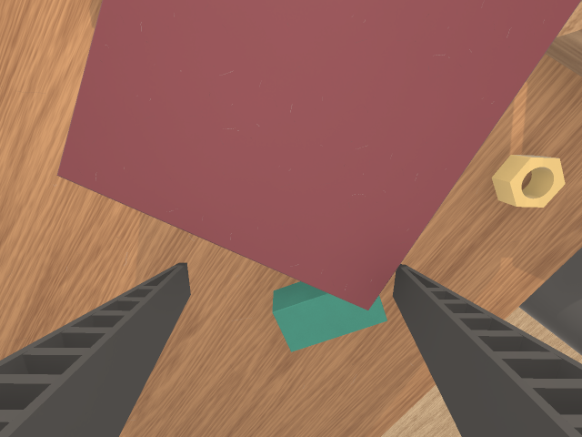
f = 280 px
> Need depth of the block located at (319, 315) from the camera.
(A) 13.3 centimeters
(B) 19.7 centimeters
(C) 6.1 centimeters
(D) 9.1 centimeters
B
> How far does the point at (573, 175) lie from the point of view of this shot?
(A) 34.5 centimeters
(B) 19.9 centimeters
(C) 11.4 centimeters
B
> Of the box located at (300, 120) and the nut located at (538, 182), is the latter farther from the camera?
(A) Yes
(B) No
A
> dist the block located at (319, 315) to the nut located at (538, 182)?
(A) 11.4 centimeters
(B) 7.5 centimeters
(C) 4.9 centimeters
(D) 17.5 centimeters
D
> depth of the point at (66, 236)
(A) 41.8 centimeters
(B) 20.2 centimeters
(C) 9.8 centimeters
B
